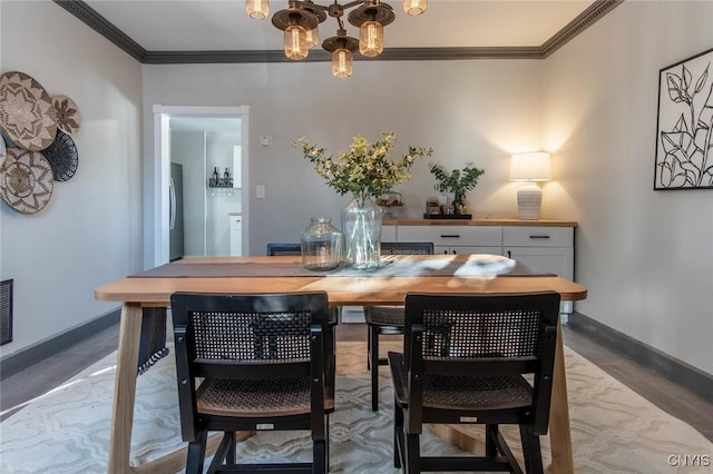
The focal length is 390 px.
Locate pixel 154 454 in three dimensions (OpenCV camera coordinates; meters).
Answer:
(-0.85, 0.92, 1.63)

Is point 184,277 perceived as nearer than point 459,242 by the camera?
Yes

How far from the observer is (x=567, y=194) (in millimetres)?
3473

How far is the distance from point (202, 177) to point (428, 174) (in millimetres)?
4548

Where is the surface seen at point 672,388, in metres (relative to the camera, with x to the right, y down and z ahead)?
(1.80, 0.87, 2.20)

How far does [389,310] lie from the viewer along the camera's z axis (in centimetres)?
204

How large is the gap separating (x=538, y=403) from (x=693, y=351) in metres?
1.80

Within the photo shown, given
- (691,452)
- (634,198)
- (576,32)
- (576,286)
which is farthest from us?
(576,32)

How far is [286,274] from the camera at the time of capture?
1603 mm

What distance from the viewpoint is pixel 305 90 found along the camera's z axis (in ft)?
12.6

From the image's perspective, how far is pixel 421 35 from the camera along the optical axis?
3.44 m

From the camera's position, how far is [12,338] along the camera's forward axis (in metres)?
2.40

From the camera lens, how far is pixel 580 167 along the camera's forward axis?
325cm

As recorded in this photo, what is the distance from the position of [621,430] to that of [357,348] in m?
1.64

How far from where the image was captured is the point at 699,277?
2.15 meters

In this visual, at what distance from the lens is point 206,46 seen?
12.1 feet

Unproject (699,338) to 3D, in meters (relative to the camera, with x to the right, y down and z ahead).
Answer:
(1.91, 0.57, 2.15)

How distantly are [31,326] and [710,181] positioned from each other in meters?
4.15

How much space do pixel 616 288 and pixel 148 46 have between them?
454 cm

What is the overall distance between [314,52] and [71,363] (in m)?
3.26

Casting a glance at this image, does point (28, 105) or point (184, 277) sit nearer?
point (184, 277)

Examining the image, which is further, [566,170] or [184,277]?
[566,170]

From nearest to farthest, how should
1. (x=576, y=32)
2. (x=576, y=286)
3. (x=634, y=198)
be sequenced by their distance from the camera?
(x=576, y=286), (x=634, y=198), (x=576, y=32)
